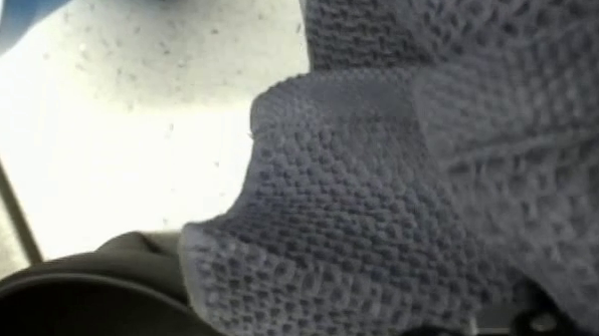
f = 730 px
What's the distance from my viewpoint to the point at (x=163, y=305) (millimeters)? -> Approximately 314 millimeters.
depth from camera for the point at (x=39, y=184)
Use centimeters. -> Approximately 32.0 centimeters.
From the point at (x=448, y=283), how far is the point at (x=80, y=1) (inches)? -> Approximately 7.5 inches.
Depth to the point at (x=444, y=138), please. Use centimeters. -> Approximately 13.4 centimeters.
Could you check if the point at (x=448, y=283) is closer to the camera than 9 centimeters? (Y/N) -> N.
